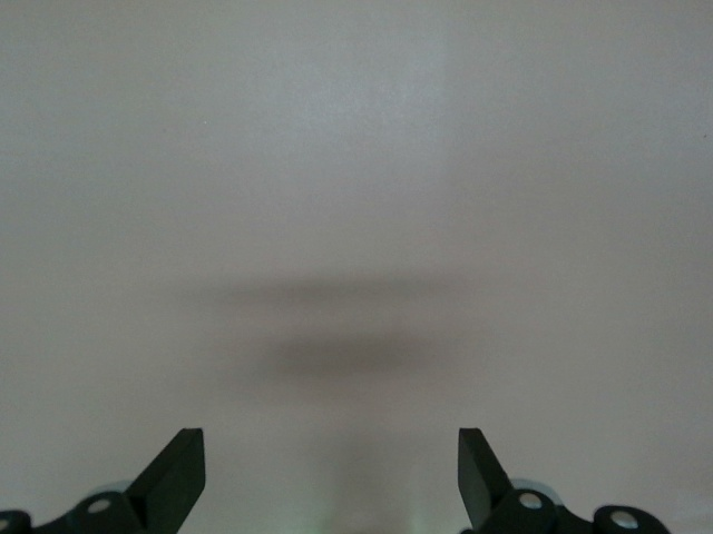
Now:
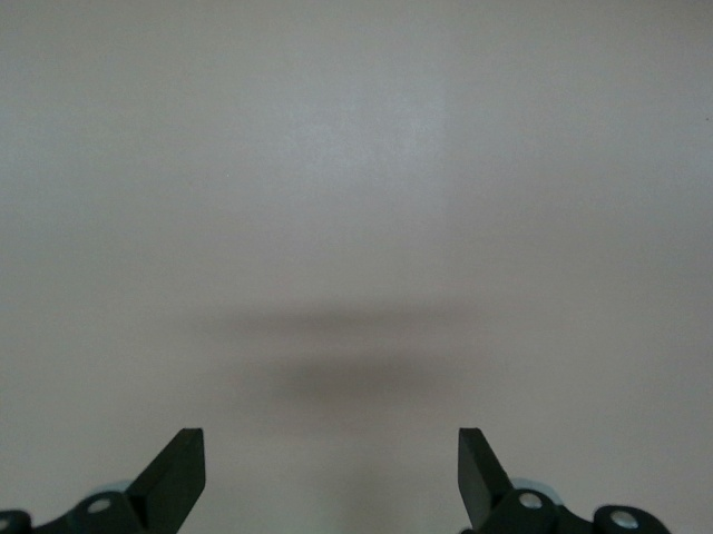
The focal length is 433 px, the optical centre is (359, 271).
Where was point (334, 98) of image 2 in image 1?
[322, 34]
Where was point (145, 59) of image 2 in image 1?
out of view
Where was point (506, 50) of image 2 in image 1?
out of view
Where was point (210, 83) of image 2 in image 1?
[181, 15]
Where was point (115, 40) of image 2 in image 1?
out of view
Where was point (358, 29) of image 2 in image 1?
out of view
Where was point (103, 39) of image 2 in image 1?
out of view
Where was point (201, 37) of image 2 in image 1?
out of view
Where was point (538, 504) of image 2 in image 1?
on the gripper
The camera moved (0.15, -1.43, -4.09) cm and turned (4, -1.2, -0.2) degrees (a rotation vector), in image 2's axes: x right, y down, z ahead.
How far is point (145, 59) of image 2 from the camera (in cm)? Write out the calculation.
Same point in image 1: out of view, so can't triangulate
Depth by eye ≈ 52.4 cm
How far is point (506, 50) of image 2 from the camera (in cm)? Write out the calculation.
Same point in image 1: out of view, so can't triangulate
Depth by eye ≈ 52.6 cm
